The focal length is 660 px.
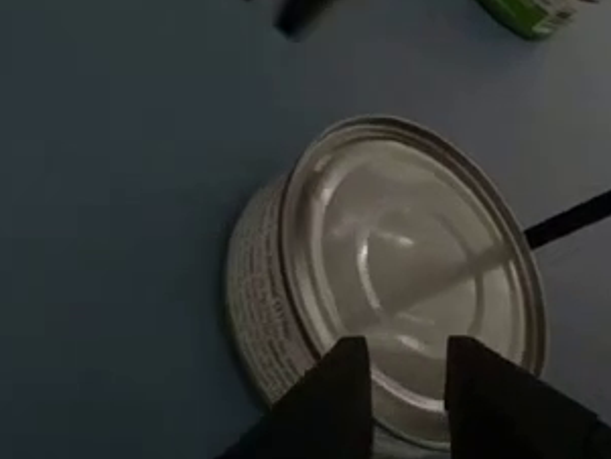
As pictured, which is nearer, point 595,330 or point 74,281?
point 74,281

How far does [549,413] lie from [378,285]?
8.7 centimetres

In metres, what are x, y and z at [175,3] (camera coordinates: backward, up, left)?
(-0.192, 0.064, 0.036)

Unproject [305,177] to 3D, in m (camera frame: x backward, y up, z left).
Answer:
(-0.156, 0.012, 0.000)

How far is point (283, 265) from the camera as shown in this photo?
0.144 m

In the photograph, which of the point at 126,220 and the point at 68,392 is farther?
the point at 126,220

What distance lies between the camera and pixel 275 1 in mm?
217

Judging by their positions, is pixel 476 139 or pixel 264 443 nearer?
pixel 264 443

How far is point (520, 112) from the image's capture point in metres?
0.277

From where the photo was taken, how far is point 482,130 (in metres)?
0.256

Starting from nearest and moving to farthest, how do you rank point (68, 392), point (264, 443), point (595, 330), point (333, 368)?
point (264, 443), point (333, 368), point (68, 392), point (595, 330)

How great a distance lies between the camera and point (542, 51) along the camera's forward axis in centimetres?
31.0

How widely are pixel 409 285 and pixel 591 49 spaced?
0.798 ft

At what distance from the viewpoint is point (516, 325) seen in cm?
17.5

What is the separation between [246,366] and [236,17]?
0.353 feet

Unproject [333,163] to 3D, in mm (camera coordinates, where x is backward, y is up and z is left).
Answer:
(-163, 16, -7)

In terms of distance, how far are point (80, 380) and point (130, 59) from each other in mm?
84

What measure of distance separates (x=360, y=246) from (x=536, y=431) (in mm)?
94

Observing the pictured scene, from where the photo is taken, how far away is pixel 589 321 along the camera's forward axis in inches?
9.79

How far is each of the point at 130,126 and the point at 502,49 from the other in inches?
7.30

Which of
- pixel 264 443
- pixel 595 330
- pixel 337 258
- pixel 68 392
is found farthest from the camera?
pixel 595 330

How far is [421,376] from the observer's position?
0.518 ft

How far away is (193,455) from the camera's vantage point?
0.144 m
